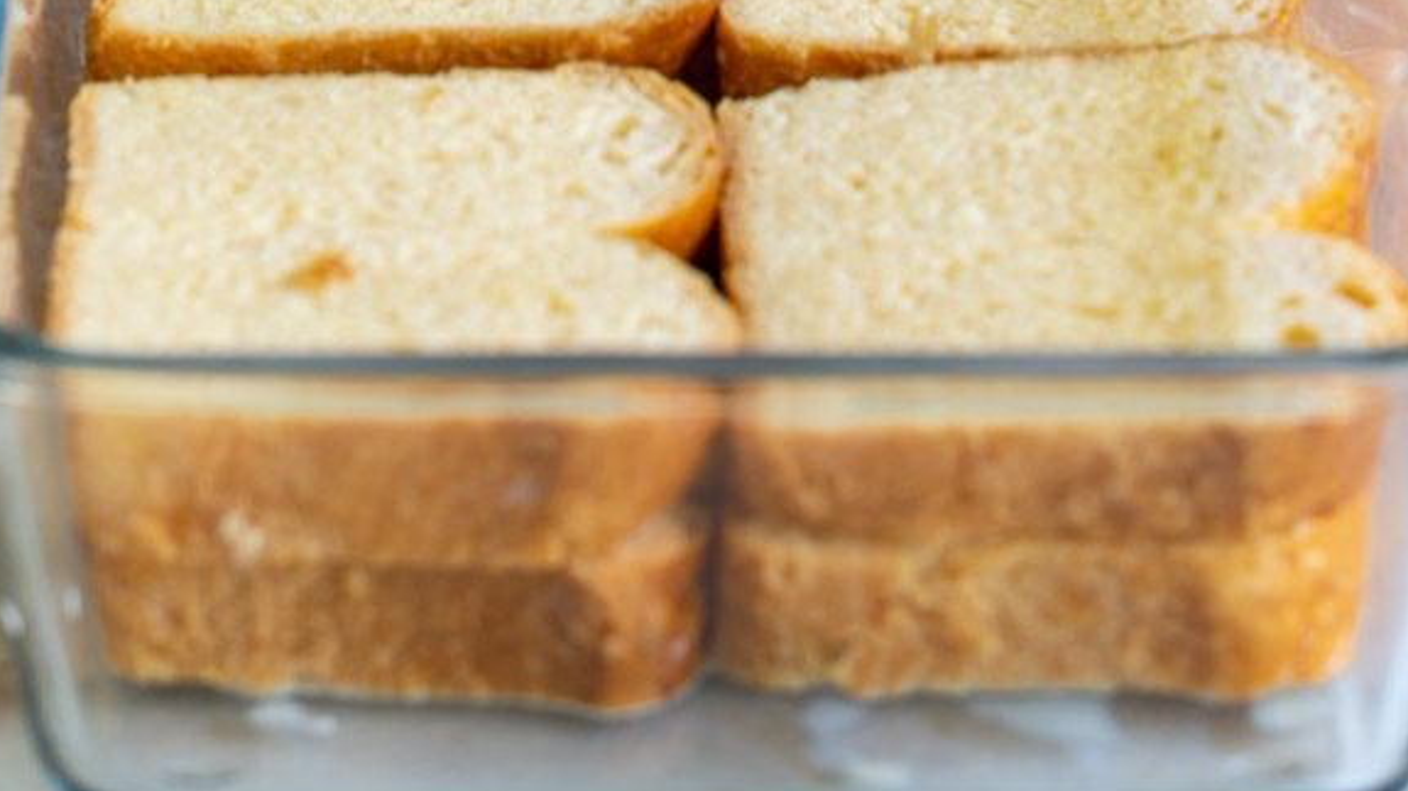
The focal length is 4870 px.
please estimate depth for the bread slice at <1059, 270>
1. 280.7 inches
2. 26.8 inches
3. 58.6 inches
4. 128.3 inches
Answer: 2.
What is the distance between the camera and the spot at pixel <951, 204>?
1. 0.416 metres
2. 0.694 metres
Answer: 2.
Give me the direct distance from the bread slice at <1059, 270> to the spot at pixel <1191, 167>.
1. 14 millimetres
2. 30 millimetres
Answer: 2.
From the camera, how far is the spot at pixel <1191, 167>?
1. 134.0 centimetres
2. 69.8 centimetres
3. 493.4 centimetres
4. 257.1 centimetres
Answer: 2.
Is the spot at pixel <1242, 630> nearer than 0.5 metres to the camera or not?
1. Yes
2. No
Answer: 2.
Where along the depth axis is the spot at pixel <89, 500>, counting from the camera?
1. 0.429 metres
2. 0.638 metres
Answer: 2.
